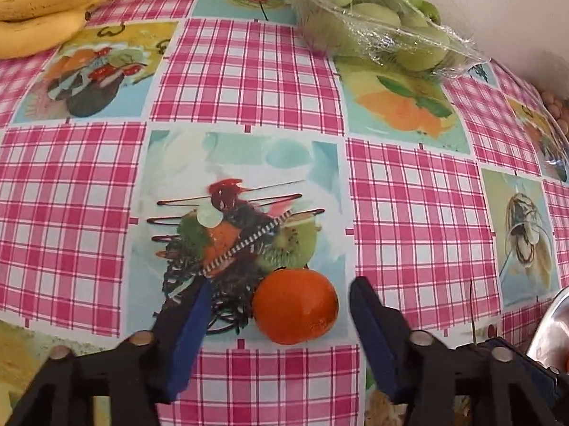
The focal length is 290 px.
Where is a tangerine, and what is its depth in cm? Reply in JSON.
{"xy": [294, 302], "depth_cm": 11.1}
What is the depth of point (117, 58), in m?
0.180
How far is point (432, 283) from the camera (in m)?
0.160
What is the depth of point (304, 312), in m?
0.110
